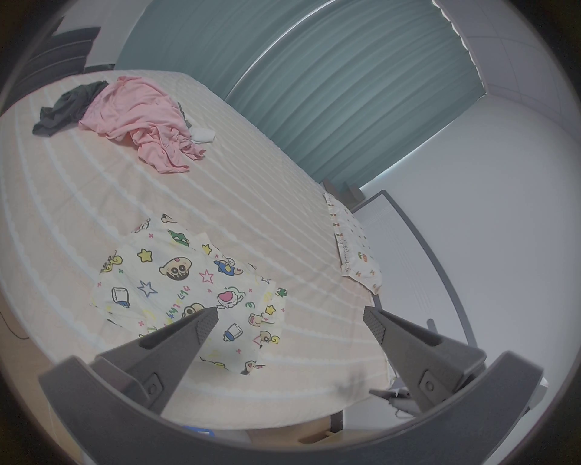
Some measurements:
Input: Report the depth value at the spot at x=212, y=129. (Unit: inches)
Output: Its depth is about 23.0 inches.
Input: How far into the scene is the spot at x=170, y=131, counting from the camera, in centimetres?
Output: I'd say 31.3 centimetres.
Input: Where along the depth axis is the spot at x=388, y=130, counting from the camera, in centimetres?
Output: 122.8 centimetres.
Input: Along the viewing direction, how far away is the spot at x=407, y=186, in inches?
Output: Depth: 46.3 inches.
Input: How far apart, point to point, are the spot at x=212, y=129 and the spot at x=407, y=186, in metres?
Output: About 1.531 metres apart.
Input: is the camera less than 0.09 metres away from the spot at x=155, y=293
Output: no
